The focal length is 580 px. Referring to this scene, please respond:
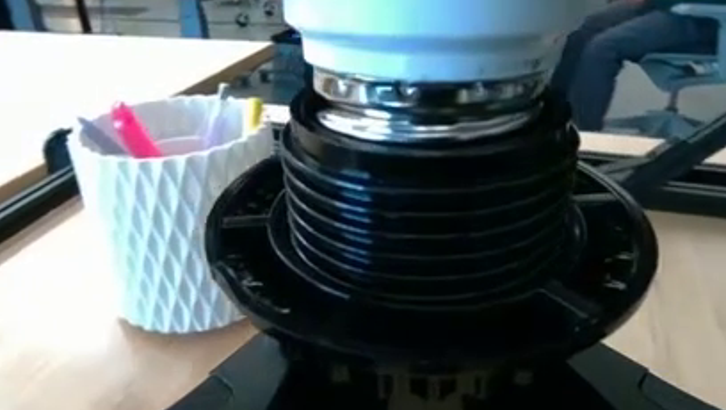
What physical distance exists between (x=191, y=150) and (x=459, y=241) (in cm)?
35.3

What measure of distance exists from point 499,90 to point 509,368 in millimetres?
31

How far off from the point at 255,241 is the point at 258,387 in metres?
0.022

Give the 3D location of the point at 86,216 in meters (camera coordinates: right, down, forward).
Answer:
(-0.258, 0.011, 0.536)

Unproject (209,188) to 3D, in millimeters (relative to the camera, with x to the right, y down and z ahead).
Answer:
(-85, -9, 321)

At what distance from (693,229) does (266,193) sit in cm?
49.5

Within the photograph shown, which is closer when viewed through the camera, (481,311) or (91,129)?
(481,311)

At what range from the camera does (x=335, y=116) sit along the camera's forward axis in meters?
0.069

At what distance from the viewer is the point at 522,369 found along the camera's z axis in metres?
0.065

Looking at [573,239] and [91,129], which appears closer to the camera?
[573,239]

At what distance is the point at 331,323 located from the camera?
0.068 metres

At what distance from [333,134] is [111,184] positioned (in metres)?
0.279

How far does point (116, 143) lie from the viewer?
0.366 meters

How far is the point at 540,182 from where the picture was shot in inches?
2.68

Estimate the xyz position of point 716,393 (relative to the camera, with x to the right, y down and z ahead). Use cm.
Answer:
(20.1, 10.7, 32.0)

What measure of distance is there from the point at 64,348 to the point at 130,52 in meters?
0.966

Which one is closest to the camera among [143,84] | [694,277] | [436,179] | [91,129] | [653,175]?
[436,179]

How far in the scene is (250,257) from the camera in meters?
0.079

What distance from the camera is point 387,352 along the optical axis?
64 millimetres

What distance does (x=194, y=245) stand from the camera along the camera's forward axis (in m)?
0.329

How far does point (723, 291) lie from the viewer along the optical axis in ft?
1.329

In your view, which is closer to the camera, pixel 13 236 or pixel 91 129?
pixel 91 129

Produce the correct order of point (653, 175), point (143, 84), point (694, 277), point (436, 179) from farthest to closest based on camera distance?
point (143, 84), point (653, 175), point (694, 277), point (436, 179)
